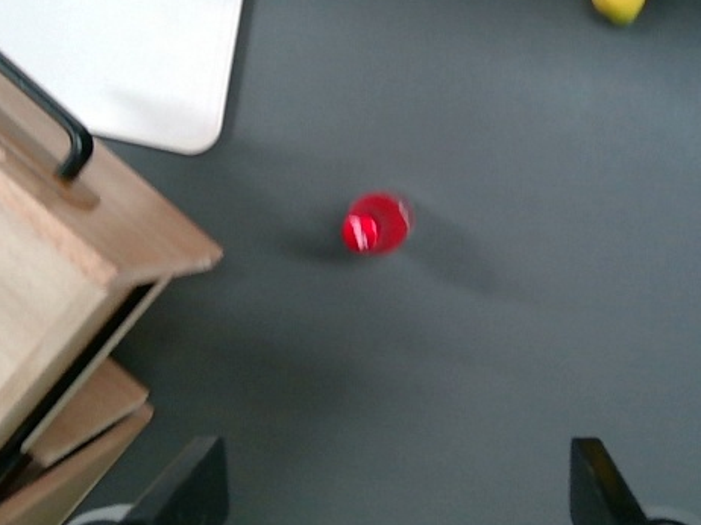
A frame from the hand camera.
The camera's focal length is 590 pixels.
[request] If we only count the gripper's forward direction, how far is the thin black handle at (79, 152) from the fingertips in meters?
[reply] around 0.200 m
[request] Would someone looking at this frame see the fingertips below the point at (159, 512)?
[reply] no
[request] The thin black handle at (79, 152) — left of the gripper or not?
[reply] yes
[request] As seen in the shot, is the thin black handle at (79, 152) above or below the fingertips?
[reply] above
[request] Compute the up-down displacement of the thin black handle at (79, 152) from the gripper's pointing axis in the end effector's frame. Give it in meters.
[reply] 0.085 m up
